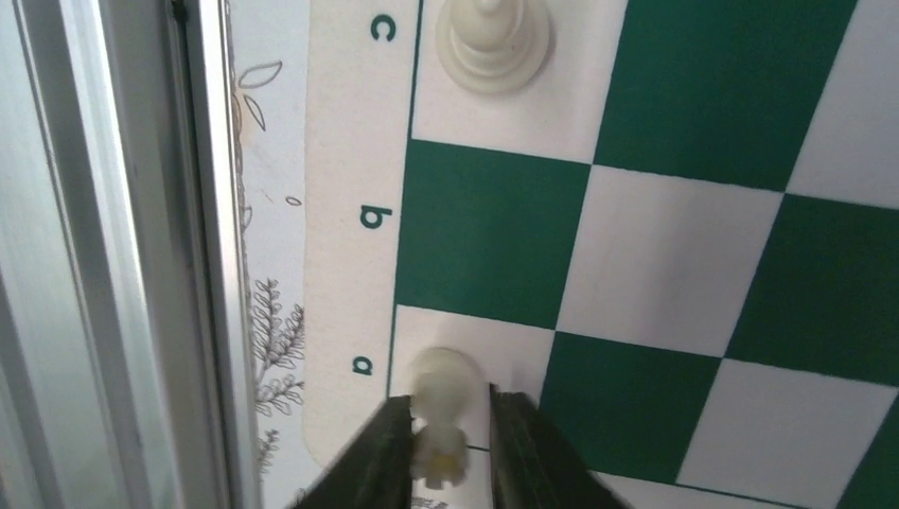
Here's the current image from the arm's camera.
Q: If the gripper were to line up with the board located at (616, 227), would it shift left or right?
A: right
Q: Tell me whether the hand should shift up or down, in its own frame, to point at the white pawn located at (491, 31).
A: up
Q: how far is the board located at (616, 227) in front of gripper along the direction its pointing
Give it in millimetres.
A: 16 millimetres
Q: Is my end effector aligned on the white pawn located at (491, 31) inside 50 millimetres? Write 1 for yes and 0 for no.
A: 0
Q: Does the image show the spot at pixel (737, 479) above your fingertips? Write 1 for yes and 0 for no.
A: 0
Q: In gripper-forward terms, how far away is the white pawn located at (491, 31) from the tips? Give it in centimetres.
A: 2.1 centimetres
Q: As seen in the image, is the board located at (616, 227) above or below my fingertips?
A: above
